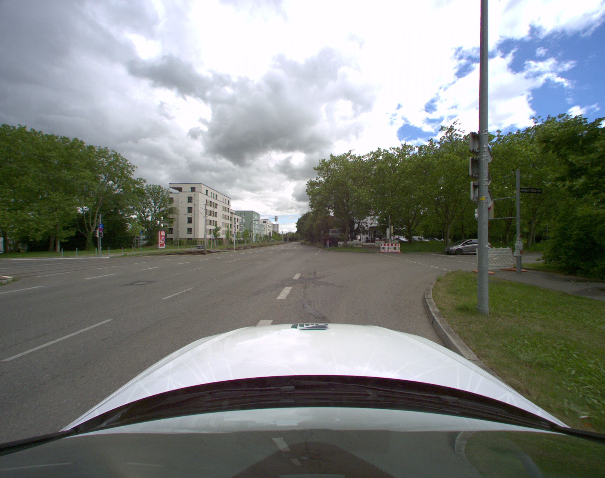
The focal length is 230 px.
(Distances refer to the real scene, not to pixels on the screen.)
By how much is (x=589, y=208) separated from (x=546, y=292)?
9178 mm

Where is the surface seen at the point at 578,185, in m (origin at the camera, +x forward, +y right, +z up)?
(9.75, 11.73, 2.21)

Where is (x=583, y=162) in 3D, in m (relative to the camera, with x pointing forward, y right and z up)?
(6.98, 8.54, 2.30)

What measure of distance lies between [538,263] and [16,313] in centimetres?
2024

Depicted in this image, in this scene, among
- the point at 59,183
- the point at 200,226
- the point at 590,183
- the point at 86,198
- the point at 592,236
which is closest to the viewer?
the point at 592,236

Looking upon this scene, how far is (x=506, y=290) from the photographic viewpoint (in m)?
5.87

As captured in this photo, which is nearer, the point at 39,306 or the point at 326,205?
the point at 39,306

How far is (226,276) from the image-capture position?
31.8ft

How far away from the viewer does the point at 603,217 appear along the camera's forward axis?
330 inches

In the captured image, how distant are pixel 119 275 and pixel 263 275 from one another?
23.7 ft

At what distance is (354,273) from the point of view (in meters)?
10.2

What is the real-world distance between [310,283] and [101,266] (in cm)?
1628

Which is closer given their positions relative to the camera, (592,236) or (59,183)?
(592,236)

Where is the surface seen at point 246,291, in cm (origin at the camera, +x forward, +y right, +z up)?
(671, -178, -157)

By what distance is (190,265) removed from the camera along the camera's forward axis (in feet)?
48.2

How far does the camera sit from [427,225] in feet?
185

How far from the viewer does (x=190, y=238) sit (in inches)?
2467

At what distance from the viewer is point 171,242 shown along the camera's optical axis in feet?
191

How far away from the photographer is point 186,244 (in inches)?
2269

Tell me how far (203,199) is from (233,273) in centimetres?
6251

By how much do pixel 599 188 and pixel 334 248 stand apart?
1064 inches

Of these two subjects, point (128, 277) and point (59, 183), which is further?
point (59, 183)

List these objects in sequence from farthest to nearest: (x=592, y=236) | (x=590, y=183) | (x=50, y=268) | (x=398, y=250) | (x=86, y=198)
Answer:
(x=86, y=198) → (x=398, y=250) → (x=50, y=268) → (x=590, y=183) → (x=592, y=236)
